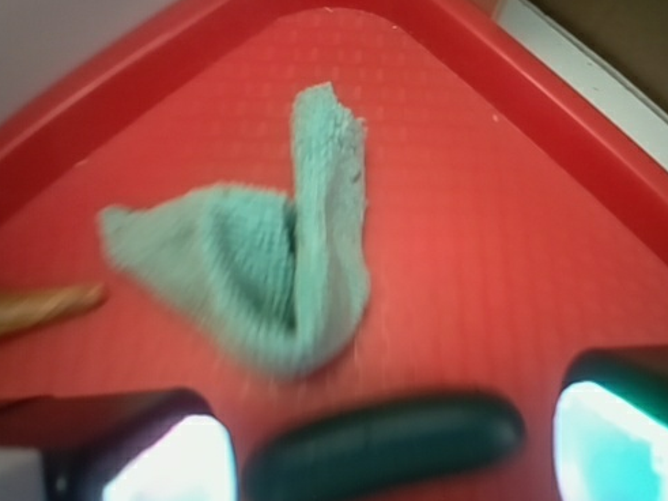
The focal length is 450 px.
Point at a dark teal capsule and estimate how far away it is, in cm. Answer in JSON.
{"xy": [382, 449], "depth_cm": 10.9}
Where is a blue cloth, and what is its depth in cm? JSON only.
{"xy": [278, 266], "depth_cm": 10.2}
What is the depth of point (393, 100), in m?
0.165
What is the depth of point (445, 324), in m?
0.144
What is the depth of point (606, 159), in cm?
15.3
